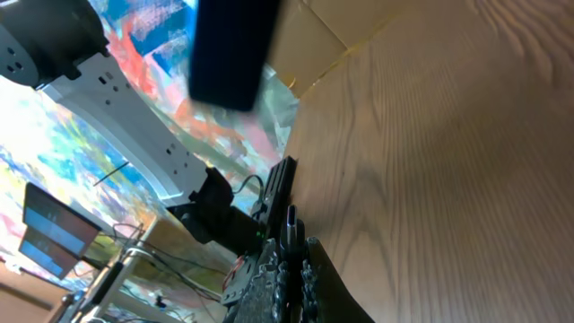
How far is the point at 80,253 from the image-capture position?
164.1cm

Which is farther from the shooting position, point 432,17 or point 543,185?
point 432,17

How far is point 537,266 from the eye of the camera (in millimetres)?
189

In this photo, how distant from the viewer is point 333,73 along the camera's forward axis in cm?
79.9

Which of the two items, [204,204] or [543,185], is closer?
[543,185]

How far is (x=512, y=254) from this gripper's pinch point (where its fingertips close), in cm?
19.8

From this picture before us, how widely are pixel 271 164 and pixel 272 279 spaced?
1.08 meters

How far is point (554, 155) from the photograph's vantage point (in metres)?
0.22

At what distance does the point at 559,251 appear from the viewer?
185 mm

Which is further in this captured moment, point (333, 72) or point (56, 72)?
point (333, 72)

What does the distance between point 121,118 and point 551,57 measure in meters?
0.45

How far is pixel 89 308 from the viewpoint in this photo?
4.208 feet

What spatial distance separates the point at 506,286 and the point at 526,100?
0.18 meters

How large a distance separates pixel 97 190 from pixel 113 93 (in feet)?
4.78

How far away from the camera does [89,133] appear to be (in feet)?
4.08

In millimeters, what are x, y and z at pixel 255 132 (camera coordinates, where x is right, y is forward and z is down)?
(-106, 1067, -101)

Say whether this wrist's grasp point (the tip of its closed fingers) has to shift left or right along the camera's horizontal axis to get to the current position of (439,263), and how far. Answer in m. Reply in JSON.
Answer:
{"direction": "right", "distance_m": 0.130}

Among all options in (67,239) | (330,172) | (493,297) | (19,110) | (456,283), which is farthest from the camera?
(67,239)

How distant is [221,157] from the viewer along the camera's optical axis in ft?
3.90

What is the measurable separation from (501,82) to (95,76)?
1.425 ft

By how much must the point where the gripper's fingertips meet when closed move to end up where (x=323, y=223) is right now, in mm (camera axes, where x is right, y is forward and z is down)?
(54, 307, 53)

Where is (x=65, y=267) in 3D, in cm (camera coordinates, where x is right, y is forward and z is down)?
(-149.9, 196.9, 73.7)

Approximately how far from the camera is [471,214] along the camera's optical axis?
245mm

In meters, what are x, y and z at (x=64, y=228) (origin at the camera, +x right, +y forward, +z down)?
(-1.119, 1.465, 0.347)

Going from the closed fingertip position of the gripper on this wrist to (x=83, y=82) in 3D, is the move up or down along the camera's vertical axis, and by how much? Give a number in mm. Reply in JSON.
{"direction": "up", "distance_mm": 114}

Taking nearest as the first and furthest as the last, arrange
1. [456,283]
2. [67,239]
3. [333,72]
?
[456,283] < [333,72] < [67,239]

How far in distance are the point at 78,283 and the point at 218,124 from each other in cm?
234.7
